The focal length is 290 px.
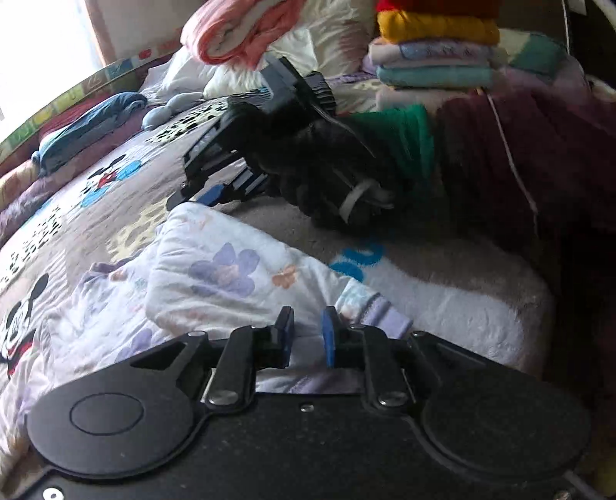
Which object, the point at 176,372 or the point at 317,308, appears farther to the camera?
the point at 317,308

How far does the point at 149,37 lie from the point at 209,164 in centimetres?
169.4

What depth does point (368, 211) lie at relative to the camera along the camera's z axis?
217mm

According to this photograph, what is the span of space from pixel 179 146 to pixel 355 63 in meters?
0.492

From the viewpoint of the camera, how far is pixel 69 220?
45.6 cm

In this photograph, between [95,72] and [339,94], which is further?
[95,72]

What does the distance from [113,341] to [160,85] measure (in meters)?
1.331

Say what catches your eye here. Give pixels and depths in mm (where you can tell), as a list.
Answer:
- Mickey-print bed blanket [115,200]: 435 mm
- blue garment [84,123]: 832 mm
- lilac hem cloth [385,319]

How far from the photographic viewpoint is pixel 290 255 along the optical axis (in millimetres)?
172

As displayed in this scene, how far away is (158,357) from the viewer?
75 mm

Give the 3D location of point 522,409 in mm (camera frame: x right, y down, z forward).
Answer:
(48, 37, 43)

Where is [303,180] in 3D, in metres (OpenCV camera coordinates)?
(-0.004, -0.053, 0.225)

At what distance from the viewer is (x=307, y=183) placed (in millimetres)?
225

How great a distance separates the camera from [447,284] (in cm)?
17.6

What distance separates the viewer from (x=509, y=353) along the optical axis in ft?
0.429

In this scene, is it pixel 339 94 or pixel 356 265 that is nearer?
pixel 356 265

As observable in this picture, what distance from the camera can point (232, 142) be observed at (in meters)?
0.226

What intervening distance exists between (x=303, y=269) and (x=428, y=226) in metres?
0.119
